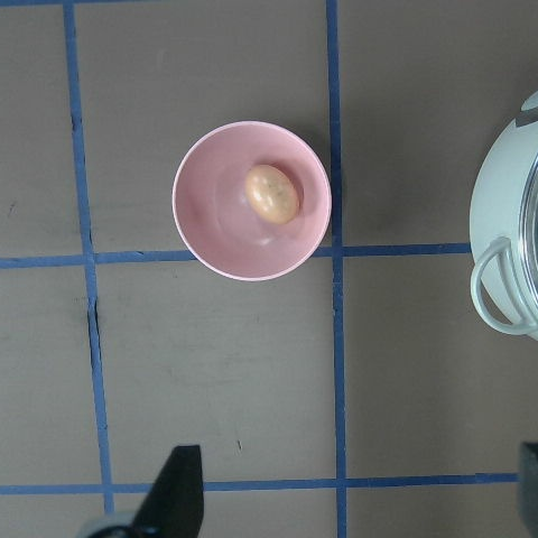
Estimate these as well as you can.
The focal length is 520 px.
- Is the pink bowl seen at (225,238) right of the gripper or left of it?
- left
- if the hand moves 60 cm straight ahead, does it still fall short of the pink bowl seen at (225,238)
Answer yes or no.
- no
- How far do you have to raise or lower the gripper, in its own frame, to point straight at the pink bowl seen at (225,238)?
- 5.4 cm up
